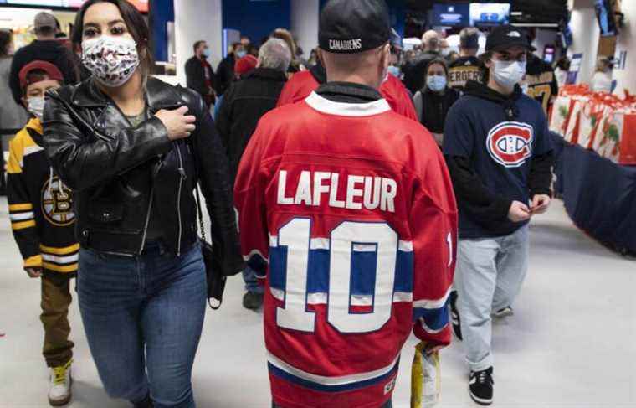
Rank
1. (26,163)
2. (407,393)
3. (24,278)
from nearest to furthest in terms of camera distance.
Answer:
(26,163)
(407,393)
(24,278)

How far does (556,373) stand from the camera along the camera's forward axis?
3064 millimetres

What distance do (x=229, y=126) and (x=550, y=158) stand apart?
1895 millimetres

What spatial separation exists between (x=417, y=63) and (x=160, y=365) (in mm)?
4229

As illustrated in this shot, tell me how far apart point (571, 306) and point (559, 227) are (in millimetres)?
2132

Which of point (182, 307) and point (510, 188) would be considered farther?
point (510, 188)

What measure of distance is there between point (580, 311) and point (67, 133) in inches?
131

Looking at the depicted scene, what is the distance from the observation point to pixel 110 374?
1.92 meters

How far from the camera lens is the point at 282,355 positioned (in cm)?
152

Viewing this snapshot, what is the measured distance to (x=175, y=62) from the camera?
41.6 feet

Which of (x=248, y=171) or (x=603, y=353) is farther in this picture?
(x=603, y=353)

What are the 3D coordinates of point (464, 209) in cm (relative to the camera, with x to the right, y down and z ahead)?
(69, 2, 283)

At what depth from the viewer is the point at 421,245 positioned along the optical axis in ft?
4.65

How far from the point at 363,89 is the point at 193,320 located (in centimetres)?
95

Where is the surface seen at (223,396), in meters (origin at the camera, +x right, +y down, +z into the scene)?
(-0.44, 0.90, 2.80)

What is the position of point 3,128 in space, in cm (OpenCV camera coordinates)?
(-321, -77, 614)

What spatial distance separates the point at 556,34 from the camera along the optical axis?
2338cm

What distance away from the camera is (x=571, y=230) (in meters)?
5.79

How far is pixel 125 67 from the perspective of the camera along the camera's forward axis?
1770mm

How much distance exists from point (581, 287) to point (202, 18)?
30.4 feet

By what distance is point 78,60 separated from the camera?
6.28 ft

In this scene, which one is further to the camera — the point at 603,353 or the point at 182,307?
the point at 603,353

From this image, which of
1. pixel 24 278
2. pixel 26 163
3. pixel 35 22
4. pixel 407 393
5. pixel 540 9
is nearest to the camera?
pixel 26 163
